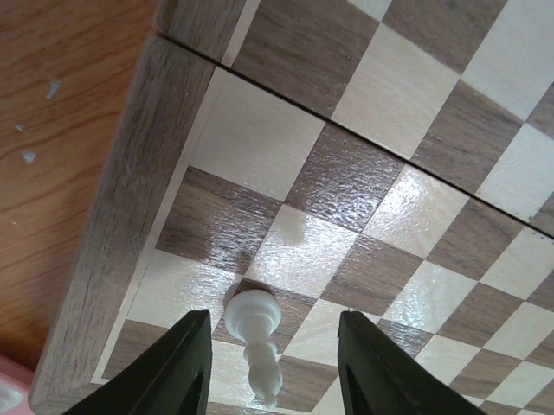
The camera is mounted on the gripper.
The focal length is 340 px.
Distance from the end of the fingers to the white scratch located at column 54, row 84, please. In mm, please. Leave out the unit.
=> 101
